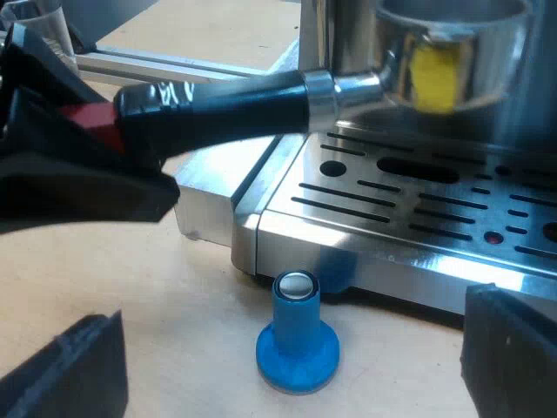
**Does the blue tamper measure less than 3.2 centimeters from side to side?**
No.

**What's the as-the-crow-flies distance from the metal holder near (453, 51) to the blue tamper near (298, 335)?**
Approximately 17.0 centimeters.

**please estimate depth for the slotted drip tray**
Approximately 34.6 centimeters.

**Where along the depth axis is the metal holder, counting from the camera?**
Approximately 18.5 centimeters.

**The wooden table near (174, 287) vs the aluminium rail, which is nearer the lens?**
The wooden table.

